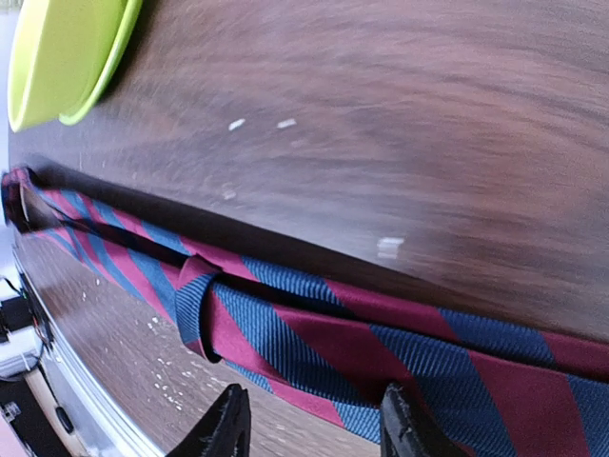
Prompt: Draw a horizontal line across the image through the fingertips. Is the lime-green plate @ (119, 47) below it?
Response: No.

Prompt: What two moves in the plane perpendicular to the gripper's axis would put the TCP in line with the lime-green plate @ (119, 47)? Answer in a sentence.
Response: The gripper should go 3.6 inches left and 4.6 inches up.

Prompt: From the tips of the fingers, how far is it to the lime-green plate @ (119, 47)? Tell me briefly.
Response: Around 6.7 inches, I'd say.

